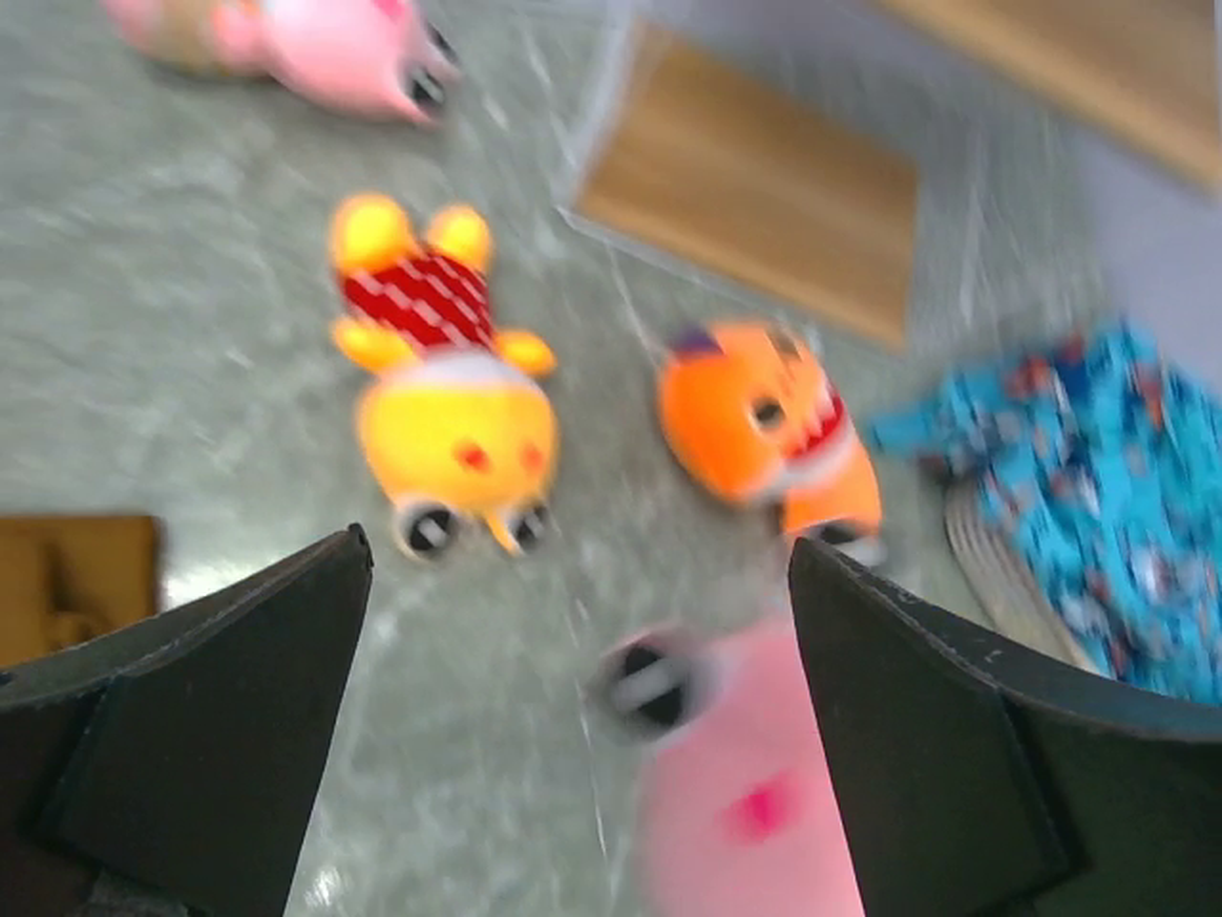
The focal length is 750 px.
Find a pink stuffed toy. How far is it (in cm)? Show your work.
Position in the image: (367, 58)
Endpoints: (161, 62), (455, 62)
Span in pixels = 455 - 161 = 294 px
Physical span: about 17.4 cm
Distance from the camera = focal length * physical span / span in pixels = 750 * 17.4 / 294 = 44.4 cm
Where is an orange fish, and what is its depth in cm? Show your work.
Position in the image: (757, 425)
Endpoints: (712, 492), (845, 406)
Span in pixels = sqrt((845 - 712)^2 + (492 - 406)^2) = 158 px
Physical span: about 10.1 cm
Distance from the camera = focal length * physical span / span in pixels = 750 * 10.1 / 158 = 47.9 cm
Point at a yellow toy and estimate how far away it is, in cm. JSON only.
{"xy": [455, 419], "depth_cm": 38.4}
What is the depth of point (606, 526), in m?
0.49
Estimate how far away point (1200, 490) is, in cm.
54.3
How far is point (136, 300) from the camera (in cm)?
42.6
